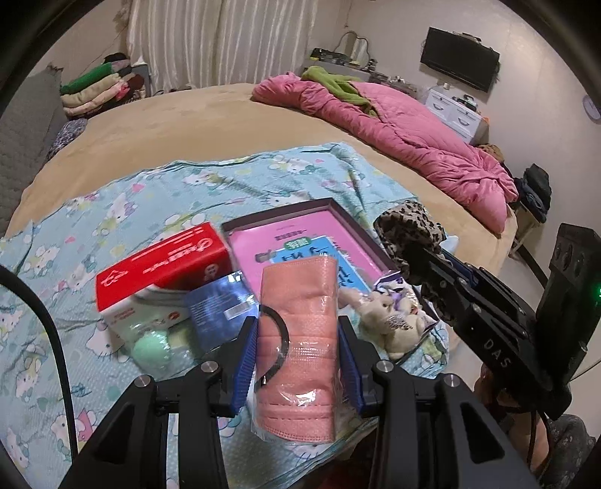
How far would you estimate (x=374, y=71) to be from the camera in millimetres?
1899

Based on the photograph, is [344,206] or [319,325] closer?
[319,325]

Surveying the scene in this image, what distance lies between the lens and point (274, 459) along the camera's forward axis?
186 mm

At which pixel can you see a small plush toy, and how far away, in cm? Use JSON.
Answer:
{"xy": [391, 324], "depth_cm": 22.2}

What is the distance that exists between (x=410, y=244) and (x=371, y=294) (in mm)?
157

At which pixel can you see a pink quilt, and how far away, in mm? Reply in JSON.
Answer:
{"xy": [406, 128], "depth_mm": 725}

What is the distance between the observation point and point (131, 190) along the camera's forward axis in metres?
0.41

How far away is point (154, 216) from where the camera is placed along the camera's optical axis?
1.255 ft

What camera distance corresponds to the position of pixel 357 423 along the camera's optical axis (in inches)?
8.98

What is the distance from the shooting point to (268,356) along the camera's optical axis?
0.10 meters

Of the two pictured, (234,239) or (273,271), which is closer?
(273,271)

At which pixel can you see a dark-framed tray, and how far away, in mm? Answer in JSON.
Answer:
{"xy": [359, 230], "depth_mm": 399}

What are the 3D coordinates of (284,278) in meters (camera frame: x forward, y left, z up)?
(0.119, 0.007, -0.008)

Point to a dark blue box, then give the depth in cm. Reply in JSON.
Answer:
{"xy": [218, 309], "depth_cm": 22.7}

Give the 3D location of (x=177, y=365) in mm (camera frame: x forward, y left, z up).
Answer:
(236, 148, -125)

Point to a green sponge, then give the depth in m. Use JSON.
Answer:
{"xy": [150, 348], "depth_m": 0.209}

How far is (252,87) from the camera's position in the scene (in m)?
1.21

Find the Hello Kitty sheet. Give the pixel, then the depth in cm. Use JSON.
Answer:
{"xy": [113, 211], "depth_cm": 35.2}

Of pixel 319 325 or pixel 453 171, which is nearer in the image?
pixel 319 325

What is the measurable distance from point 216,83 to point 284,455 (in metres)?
3.01

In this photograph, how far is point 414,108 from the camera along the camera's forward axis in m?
0.81

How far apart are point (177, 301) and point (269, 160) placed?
1.453ft

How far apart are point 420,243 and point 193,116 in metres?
1.00
